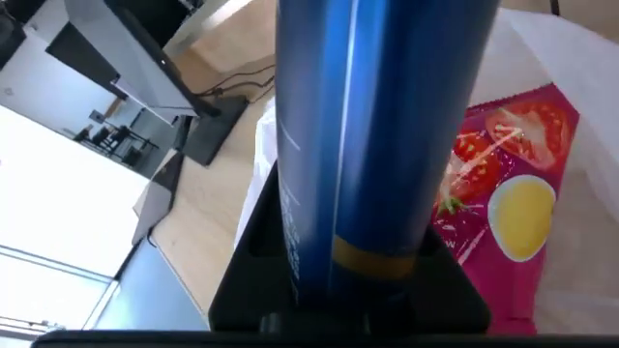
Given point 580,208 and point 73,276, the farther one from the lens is point 73,276.
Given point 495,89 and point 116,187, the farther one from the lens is point 116,187.
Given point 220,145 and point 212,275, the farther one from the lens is point 220,145.
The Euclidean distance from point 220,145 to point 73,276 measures 294.6 cm.
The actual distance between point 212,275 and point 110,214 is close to 306.1 cm.
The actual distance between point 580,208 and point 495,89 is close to 9.7 cm.
